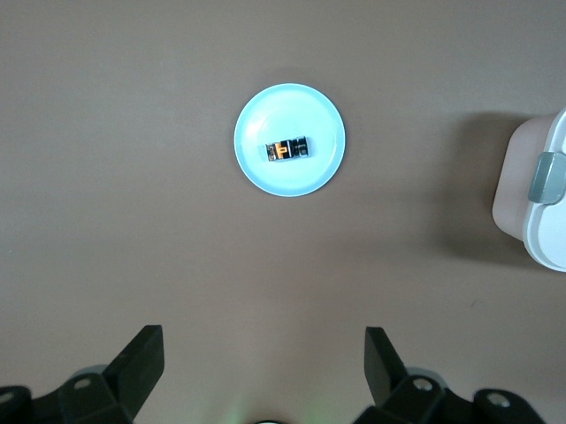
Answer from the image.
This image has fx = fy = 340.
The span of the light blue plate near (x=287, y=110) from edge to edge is 18.4cm.
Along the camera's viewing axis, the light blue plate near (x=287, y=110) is 57.1cm out.
